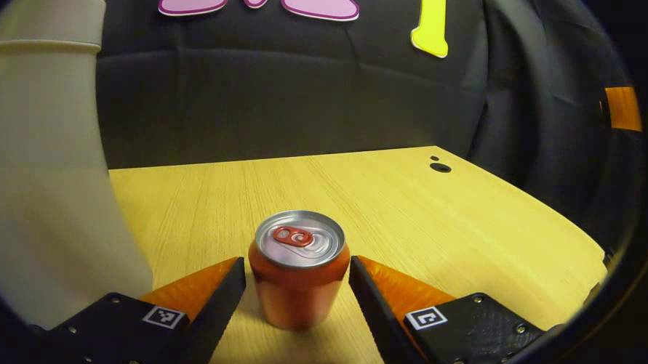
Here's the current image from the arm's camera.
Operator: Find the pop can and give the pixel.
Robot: (299, 272)
